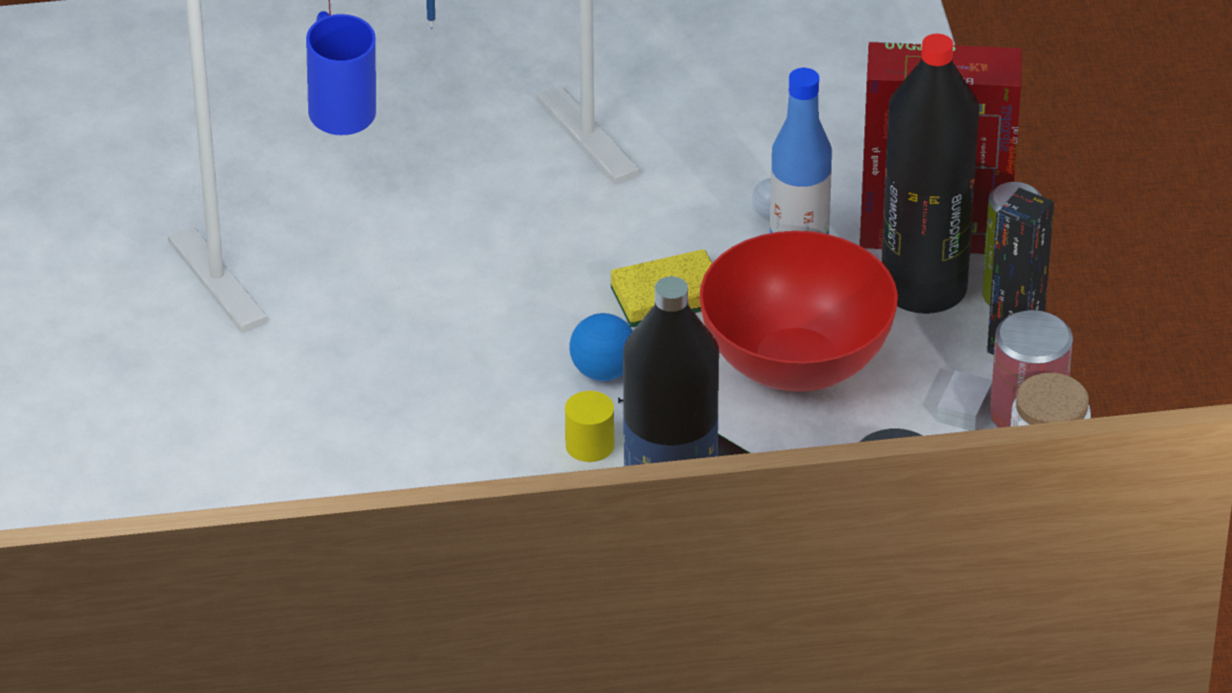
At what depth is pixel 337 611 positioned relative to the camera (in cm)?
372.9

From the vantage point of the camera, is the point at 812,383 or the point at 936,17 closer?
the point at 812,383

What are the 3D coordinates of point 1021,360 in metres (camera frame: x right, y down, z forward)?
(0.387, 0.013, 4.278)

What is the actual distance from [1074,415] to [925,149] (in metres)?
0.312

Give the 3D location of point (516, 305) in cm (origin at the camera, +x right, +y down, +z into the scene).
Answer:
(-10.0, -4.1, 449.7)

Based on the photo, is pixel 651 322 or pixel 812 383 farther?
pixel 812 383

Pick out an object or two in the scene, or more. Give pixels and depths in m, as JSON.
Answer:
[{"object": "box", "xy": [1020, 258], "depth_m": 4.336}, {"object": "block", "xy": [964, 400], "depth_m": 4.361}]

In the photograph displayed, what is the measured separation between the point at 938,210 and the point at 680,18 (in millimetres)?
551

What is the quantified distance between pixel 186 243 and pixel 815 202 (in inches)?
25.24

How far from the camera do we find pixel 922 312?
448.5 centimetres

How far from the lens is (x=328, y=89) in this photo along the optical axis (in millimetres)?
4373

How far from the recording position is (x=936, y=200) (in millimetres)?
4385

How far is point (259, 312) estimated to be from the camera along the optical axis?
14.678 feet

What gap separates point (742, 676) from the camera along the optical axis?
385.3 centimetres

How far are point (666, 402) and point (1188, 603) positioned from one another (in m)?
0.526

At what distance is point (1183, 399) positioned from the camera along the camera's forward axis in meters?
5.696

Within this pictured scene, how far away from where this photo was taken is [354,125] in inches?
173.69

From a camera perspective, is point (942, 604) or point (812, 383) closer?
point (942, 604)
